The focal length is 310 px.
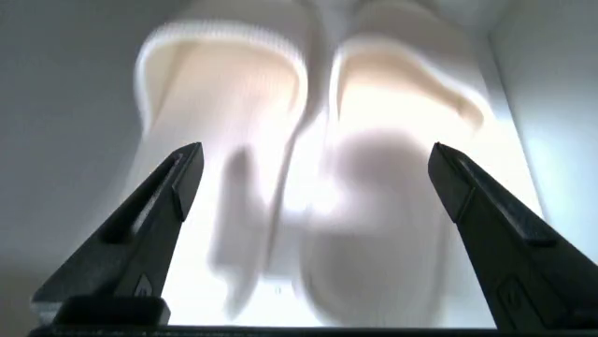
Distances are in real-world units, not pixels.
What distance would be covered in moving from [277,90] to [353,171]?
2.48 inches

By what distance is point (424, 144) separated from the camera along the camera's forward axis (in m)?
0.164

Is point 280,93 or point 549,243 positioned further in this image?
point 280,93

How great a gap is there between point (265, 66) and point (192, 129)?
0.055 meters

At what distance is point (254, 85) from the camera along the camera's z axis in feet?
0.561

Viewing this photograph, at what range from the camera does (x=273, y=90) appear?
0.172m

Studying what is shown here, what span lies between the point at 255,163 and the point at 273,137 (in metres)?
0.018

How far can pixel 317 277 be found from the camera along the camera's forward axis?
0.130 m

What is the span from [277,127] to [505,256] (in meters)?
0.116

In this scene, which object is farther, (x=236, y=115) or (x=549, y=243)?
(x=236, y=115)

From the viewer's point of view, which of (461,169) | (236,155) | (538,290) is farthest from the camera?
(236,155)

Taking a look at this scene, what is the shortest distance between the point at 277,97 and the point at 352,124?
44 millimetres

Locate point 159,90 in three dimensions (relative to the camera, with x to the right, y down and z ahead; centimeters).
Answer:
(-7.1, -4.1, 16.1)

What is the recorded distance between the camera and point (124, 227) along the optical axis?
7.9 centimetres

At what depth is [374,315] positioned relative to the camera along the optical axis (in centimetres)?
12.6

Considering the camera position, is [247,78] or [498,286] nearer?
[498,286]

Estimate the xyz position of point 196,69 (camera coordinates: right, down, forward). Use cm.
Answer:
(-5.4, -5.4, 16.8)

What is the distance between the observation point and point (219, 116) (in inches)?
6.35

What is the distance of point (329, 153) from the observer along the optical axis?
15.8 centimetres

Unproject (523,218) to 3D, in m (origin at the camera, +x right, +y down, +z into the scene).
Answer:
(0.061, 0.013, 0.080)

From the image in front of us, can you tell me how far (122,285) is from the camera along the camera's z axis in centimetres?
6.6

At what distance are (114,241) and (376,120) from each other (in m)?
0.134

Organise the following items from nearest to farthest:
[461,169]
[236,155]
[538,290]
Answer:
1. [538,290]
2. [461,169]
3. [236,155]
